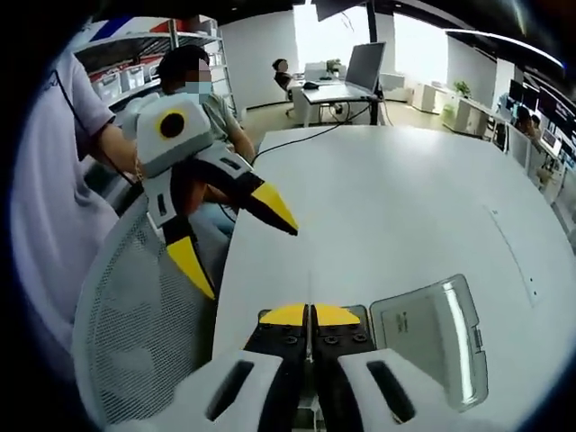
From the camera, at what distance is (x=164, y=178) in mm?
138

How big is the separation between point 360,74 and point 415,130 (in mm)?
341

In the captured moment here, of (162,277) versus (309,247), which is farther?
(309,247)

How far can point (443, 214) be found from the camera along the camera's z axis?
306mm

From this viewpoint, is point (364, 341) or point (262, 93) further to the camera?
point (262, 93)

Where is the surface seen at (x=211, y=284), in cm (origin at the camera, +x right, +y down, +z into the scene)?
(-6.6, 4.7, 11.9)

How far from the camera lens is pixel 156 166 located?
0.130 meters

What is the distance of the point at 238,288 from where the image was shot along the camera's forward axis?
254 millimetres

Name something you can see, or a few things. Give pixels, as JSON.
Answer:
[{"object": "clear hinged lid", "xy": [432, 337]}]

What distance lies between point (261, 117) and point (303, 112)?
67.22 inches

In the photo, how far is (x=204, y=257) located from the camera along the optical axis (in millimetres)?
271

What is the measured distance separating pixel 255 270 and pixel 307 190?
7.75 inches

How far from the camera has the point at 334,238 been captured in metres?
0.300

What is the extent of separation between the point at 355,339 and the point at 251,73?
4.899 m

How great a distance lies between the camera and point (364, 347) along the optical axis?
6.0 cm

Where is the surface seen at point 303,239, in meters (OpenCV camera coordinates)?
(0.002, 0.033, 0.304)

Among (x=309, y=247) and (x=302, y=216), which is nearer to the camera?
(x=309, y=247)

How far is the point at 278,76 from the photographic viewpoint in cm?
264.7
